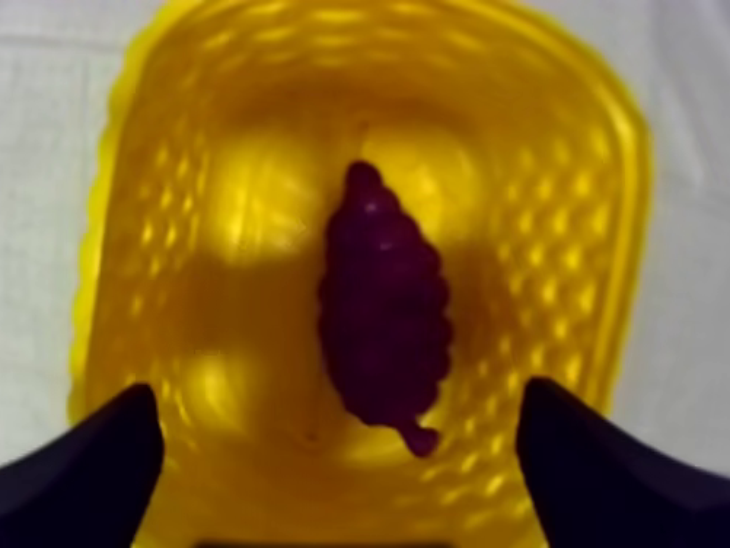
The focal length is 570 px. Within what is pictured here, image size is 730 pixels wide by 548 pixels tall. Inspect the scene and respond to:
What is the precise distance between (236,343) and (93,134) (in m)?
0.125

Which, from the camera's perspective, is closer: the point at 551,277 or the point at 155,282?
the point at 155,282

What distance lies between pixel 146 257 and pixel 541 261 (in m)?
0.153

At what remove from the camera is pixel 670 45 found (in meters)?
0.280

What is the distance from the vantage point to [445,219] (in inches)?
10.26

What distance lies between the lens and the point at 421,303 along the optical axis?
251 millimetres

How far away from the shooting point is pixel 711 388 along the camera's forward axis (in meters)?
0.304

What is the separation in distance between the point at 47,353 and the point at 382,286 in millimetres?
173

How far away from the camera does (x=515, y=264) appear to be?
0.238m

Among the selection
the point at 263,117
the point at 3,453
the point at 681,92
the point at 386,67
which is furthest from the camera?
the point at 681,92

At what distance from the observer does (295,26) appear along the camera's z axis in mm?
175

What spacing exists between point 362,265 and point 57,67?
185 millimetres

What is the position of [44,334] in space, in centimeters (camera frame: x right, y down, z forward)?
(-16.3, 3.1, 25.4)

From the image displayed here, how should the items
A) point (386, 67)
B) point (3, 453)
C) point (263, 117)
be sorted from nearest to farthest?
point (386, 67)
point (263, 117)
point (3, 453)

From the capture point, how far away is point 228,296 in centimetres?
25.1

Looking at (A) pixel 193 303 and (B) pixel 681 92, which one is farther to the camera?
(B) pixel 681 92

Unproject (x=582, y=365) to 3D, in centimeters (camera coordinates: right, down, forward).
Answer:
(8.1, 3.4, 19.8)

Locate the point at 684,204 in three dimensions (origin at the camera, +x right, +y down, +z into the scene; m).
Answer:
(0.185, -0.040, 0.290)

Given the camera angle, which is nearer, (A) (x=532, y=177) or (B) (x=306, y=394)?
(A) (x=532, y=177)

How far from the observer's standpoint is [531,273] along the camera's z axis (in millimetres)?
230

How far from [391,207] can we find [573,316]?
0.308ft

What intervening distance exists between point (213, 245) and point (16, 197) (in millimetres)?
114

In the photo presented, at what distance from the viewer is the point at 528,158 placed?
8.76 inches
